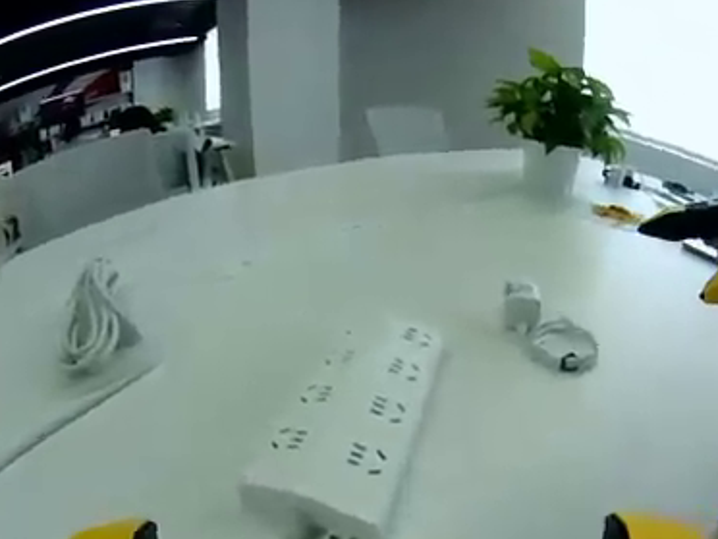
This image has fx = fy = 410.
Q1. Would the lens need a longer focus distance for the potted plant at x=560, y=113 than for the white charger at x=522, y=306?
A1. Yes.

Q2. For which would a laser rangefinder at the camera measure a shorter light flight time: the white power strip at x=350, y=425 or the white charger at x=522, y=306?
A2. The white power strip.

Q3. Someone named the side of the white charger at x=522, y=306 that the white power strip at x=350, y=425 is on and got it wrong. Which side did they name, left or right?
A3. Right.

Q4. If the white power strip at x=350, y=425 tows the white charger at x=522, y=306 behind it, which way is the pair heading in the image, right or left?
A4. Left.

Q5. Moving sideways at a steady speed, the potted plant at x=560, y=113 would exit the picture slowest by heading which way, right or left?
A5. Left.

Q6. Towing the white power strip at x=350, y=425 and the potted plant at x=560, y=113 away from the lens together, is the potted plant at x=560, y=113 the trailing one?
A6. No.

